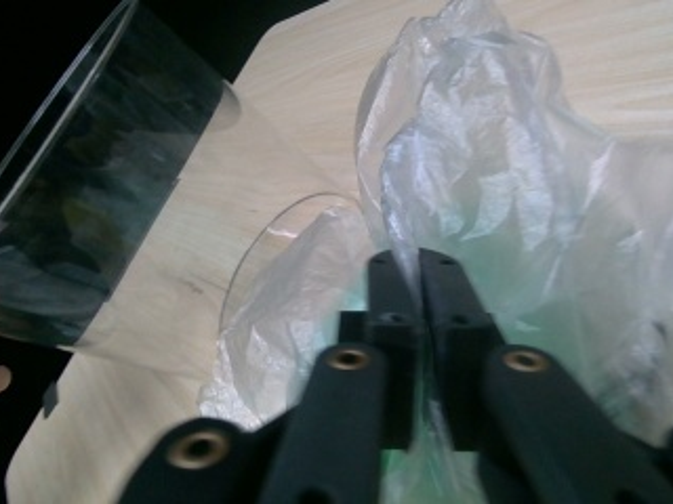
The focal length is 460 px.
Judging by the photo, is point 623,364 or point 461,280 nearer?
point 461,280

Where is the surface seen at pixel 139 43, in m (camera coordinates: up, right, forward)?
(0.076, -0.071, 0.170)

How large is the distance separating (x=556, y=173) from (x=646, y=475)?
119 millimetres

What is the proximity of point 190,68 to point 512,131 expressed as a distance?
0.442 feet

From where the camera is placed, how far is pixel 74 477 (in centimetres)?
39.2

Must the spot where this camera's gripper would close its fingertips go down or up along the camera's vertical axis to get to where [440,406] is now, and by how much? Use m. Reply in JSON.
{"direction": "down", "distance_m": 0.021}

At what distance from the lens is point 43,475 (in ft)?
1.437

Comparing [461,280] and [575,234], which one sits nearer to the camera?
[461,280]

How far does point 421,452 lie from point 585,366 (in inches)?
2.99

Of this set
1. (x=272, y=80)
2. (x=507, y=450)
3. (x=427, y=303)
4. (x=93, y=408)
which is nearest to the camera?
(x=507, y=450)

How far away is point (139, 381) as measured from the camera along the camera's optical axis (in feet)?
1.285

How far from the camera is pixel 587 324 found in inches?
5.44

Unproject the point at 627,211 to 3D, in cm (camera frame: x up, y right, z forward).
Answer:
(1.5, 10.6, 16.0)

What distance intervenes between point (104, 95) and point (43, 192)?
0.124 ft

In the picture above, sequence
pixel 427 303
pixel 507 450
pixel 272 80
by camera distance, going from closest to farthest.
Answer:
pixel 507 450
pixel 427 303
pixel 272 80

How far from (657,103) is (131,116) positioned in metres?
0.211

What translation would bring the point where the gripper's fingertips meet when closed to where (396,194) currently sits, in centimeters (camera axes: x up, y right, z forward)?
(2.3, 0.2, 1.8)

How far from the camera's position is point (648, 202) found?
0.160 meters

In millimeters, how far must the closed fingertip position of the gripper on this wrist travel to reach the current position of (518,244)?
50

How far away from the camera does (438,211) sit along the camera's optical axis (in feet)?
0.437

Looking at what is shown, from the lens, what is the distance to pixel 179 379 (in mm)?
346

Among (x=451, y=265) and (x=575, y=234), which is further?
(x=575, y=234)

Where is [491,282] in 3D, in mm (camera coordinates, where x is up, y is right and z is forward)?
(-9, 47, 137)

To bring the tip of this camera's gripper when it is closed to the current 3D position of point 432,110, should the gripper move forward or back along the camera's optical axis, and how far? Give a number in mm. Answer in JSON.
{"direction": "forward", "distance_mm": 29}

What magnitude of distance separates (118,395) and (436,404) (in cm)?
39.7

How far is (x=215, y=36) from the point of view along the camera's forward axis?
1.094m

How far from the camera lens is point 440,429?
8.0 cm
